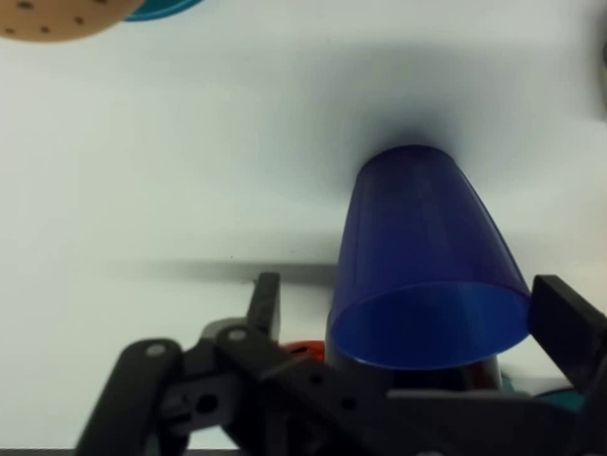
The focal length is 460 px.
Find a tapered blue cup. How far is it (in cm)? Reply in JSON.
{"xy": [421, 250], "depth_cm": 15.9}
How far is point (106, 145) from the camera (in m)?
0.21
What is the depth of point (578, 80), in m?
0.18
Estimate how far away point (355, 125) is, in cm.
20.1
